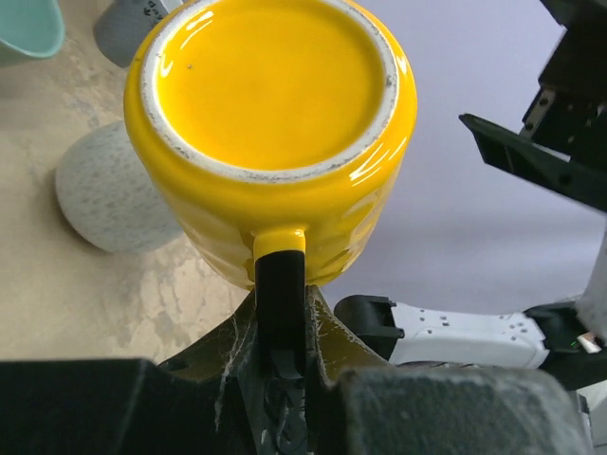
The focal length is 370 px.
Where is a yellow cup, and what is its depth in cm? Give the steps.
Pixel: (270, 109)
Opposite edges: (133, 144), (406, 144)
Apparent size = 406 - 133 = 273 px
Actual size: about 7.0 cm
Distance = focal length * actual size / apparent size = 370 * 7.0 / 273 = 9.5 cm
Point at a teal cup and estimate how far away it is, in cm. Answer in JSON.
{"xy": [32, 27], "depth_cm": 24.2}
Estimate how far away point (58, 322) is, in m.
0.228
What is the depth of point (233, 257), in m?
0.116
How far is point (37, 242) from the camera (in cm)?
23.5
